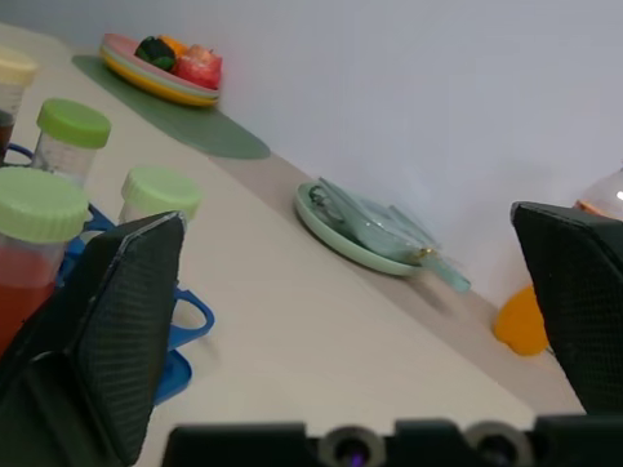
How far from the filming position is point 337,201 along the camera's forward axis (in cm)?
60.7

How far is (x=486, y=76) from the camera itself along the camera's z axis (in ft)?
2.148

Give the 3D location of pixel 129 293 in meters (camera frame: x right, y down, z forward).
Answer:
(-0.027, 0.009, 0.075)

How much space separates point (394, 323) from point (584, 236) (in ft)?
1.428

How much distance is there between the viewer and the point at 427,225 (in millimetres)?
714

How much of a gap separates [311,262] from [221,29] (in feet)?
1.713

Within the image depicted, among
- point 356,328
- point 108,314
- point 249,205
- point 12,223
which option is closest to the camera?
point 108,314

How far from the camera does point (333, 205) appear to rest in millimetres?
615

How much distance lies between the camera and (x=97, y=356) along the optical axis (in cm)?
6.5

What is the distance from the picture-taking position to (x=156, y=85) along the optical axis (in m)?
0.745

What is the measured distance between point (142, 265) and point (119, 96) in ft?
2.322

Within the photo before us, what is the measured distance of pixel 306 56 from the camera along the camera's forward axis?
0.782 meters

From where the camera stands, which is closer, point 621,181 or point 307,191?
point 621,181

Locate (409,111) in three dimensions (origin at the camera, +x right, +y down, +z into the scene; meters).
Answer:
(0.138, -0.171, 0.710)

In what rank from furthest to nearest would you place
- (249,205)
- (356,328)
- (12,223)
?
(249,205)
(356,328)
(12,223)

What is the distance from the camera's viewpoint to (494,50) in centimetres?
64.7

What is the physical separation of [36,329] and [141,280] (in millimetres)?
19

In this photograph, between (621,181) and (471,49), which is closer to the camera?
(621,181)

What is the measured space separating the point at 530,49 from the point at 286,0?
0.376 m

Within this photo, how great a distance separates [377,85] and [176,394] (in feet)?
1.850

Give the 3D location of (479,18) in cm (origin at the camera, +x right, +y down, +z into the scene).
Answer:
(21.8, -27.9, 65.1)

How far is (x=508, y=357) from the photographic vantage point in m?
0.554
